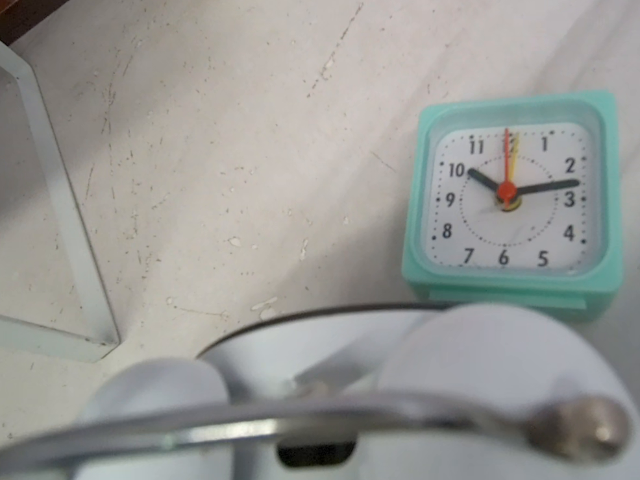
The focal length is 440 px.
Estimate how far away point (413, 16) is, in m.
0.203
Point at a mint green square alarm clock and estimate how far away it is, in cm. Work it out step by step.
Position in the image: (512, 216)
Edge pixels: (408, 212), (619, 204)
Apparent size = sqrt((619 - 408)**2 + (212 - 204)**2) = 211 px
Physical size ~ 6.0 cm
Distance from the camera = focal length * physical size / apparent size = 440 * 6.0 / 211 = 12.5 cm
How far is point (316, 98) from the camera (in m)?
0.203
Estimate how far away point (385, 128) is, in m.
0.187
